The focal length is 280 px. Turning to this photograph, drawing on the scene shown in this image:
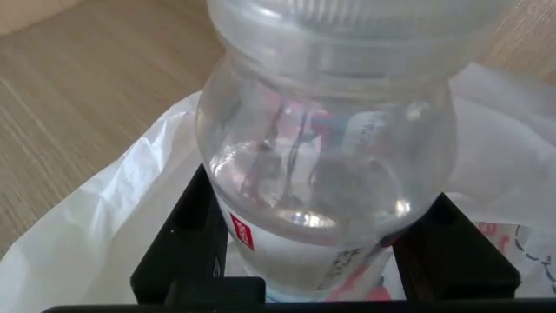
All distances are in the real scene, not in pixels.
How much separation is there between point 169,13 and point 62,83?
0.162 meters

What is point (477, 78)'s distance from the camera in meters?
0.257

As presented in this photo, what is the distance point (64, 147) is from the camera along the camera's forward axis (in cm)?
25.0

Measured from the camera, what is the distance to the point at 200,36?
0.352 meters

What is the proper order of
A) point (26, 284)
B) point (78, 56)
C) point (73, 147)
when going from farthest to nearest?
1. point (78, 56)
2. point (73, 147)
3. point (26, 284)

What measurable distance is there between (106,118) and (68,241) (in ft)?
0.493

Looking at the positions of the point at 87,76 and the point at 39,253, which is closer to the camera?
the point at 39,253

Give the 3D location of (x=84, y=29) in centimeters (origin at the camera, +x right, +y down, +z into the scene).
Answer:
(-23.7, -15.3, 34.5)

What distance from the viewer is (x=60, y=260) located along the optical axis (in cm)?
15.3

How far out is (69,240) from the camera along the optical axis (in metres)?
0.156

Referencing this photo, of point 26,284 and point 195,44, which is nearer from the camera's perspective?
point 26,284

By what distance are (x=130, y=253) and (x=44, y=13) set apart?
34.0 centimetres

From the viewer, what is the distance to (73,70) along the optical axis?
305 mm

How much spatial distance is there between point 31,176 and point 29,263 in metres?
0.119

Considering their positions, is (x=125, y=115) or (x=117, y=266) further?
(x=125, y=115)

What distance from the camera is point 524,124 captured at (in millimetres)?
256

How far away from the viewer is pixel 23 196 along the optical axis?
0.222 meters

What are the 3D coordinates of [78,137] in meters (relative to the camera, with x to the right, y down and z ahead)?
(-0.181, -0.015, 0.256)

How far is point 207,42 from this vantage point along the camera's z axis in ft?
1.136

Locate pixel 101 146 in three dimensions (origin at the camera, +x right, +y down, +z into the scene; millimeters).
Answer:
(-158, -7, 252)

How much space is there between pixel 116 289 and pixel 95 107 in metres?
0.187

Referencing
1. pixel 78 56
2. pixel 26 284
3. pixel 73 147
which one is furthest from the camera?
pixel 78 56

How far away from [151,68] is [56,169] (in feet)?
0.464
